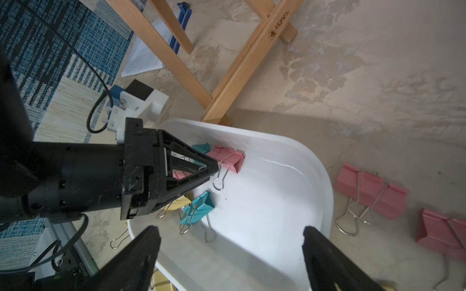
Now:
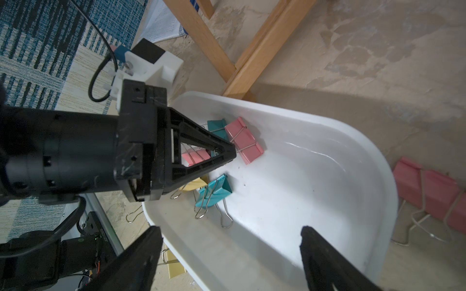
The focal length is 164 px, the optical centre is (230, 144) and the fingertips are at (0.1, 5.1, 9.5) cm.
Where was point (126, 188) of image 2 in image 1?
[126, 203]
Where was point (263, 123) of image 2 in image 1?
[238, 143]
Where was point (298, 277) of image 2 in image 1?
[278, 280]
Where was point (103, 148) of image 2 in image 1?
[109, 172]
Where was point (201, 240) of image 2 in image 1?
[187, 256]
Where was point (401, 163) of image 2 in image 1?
[344, 168]
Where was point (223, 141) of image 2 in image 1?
[207, 157]
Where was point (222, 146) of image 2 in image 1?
[207, 162]
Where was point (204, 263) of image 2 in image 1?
[190, 277]
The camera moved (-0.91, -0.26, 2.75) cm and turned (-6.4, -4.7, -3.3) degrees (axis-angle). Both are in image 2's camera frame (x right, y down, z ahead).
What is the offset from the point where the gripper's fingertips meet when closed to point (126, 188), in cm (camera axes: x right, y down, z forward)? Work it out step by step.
Same point in image 1: (126, 203)
Lens distortion: small, but non-square pixels can throw off triangulation
Depth ≈ 10.3 cm
Right of the camera ≈ -6.5 cm
Down from the camera ≈ 2.6 cm
Offset = (right, down, depth) - fingertips = (-6.5, 2.6, 10.3) - (0.1, 5.1, 9.5) = (-6.6, -2.5, 0.8) cm
Is that point where the fingertips would close? no
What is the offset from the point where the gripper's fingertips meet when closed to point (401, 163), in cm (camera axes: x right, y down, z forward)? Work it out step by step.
Same point in image 1: (344, 168)
Lens distortion: small
Corrected for the turn = (344, 168) rotated by (6.4, 4.7, 3.3) degrees = (362, 158)
Shift in x = 362 - 401 = -39 px
Pixels from centre = 362 - 230 = 132 px
Depth = (focal length * move right - pixels from centre * move ahead) / shift = (164 * (-0.91) - 132 * 2.75) / (-39) = (-149.24 - 363) / (-39) = -512.24 / (-39) = 13.1 cm
Right of the camera = (x - centre x) * depth / focal length = (401 - 230) * 13.1 / 164 = 13.7 cm
Down from the camera = (y - centre y) * depth / focal length = (163 - 144) * 13.1 / 164 = 1.5 cm
Offset = (right, down, depth) - fingertips = (13.7, 1.5, 13.1) - (0.1, 5.1, 9.5) = (13.6, -3.6, 3.6) cm
Is that point where the fingertips would close? no
